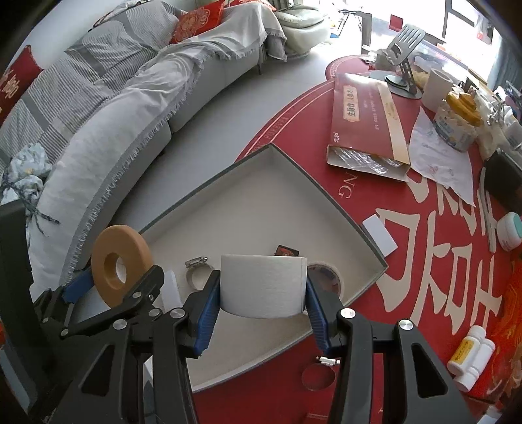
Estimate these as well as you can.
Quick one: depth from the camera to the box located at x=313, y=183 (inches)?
8.5 inches

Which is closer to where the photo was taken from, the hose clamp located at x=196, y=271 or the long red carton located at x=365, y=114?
the hose clamp

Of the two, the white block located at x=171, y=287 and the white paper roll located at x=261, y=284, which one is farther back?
the white block

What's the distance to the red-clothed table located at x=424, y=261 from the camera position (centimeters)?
18.6 centimeters

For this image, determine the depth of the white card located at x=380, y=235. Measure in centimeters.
20.2 centimeters

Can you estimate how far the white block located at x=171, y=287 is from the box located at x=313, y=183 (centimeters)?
20.6 centimeters

